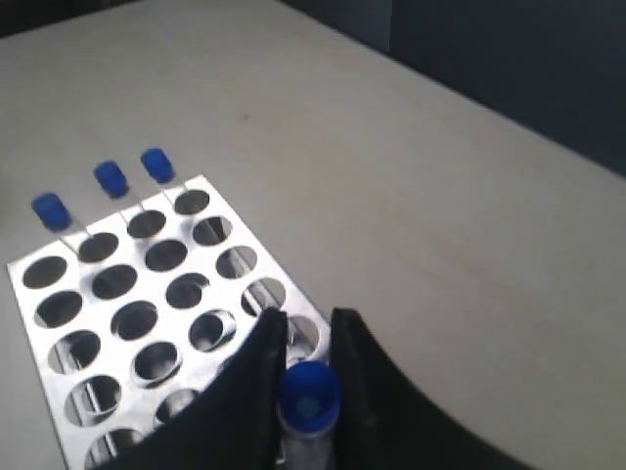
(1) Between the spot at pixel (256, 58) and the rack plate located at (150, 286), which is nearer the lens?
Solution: rack plate located at (150, 286)
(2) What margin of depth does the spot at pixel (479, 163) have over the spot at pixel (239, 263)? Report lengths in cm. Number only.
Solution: 17.4
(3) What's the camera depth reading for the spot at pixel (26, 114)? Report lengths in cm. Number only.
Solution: 52.9
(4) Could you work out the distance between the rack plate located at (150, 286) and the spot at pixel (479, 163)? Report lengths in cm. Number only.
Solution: 29.9
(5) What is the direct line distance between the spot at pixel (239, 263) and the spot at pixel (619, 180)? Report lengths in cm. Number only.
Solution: 32.2
